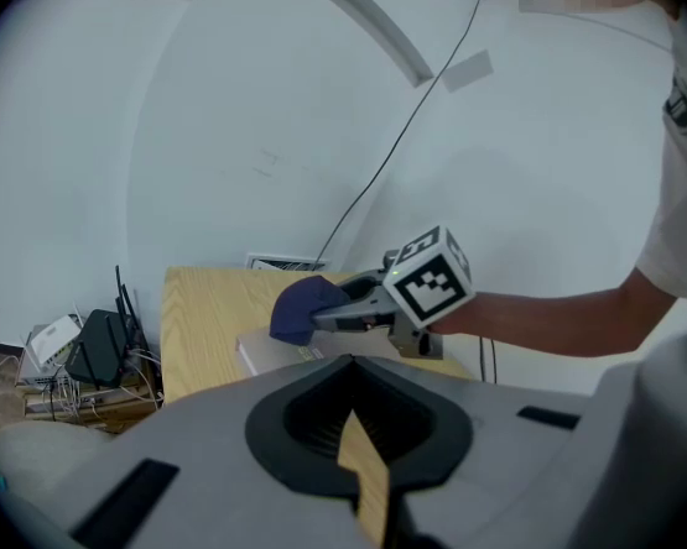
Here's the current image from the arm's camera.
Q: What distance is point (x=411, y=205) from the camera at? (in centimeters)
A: 59.9 centimetres
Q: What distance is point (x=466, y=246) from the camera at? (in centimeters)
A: 48.1 centimetres
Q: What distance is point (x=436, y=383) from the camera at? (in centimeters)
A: 6.8 centimetres
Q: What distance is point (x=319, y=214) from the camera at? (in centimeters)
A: 59.9 centimetres
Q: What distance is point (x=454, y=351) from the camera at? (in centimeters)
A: 50.6 centimetres
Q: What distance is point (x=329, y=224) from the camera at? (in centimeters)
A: 64.5 centimetres
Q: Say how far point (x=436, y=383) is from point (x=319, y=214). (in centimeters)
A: 59.6 centimetres
